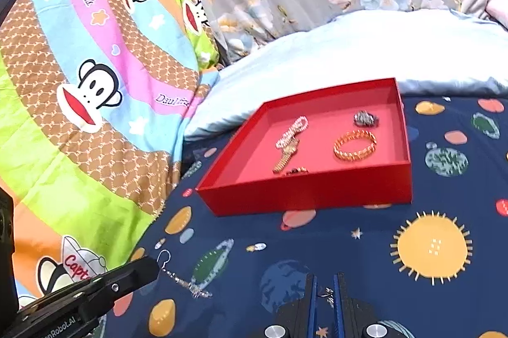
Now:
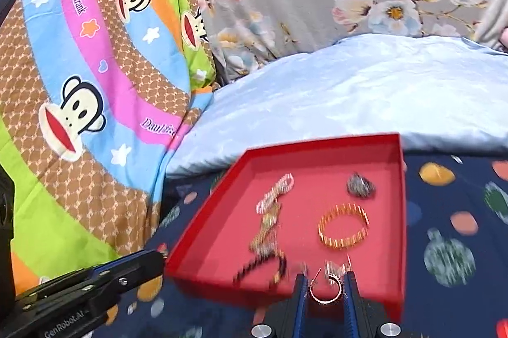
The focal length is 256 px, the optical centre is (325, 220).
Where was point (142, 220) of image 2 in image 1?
[164, 175]
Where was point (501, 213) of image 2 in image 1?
[488, 132]
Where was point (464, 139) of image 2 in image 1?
[452, 83]
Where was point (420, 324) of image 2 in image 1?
[429, 203]
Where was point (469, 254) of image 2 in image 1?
[462, 156]
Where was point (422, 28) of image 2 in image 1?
[412, 3]
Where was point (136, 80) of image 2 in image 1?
[147, 62]
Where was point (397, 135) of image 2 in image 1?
[394, 80]
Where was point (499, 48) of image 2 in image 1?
[485, 17]
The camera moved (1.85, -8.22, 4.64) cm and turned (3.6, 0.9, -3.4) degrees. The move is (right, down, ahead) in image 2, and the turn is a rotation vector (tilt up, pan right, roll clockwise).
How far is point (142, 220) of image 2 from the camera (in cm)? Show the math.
In image 1: (164, 175)
Lens distortion: too large to triangulate
Depth by eye: about 39.8 cm
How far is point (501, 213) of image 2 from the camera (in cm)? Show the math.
In image 1: (488, 132)
Lens distortion: too large to triangulate
Depth by eye: about 24.6 cm
